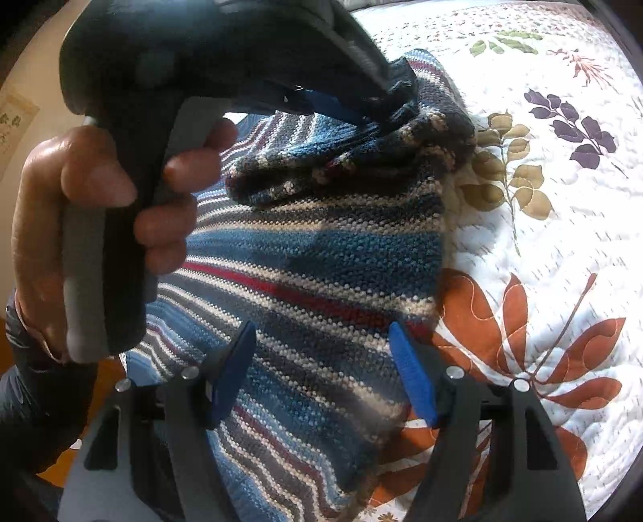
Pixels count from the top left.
I'm trying to figure out if the spot at pixel [379, 177] or the spot at pixel [350, 421] is closer to the camera. Which?
The spot at pixel [350, 421]
Which is nearer in depth, the spot at pixel [504, 402] or the spot at pixel [405, 193]?
The spot at pixel [504, 402]
How much larger is the depth of the spot at pixel [304, 199] than that of the spot at pixel [482, 206]?
3.1 inches
What distance is the spot at pixel [228, 74] from the camera at?
2.4 inches
What is the true 3D distance from the spot at pixel [304, 199] to the spot at pixel [350, 421]?
6.7 inches
Work out how far the spot at pixel [405, 193] is from the spot at pixel [228, 74].
4.8 inches
Report the point-to-point distance between the spot at pixel [379, 177] and the spot at pixel [482, 206].
2.9 inches
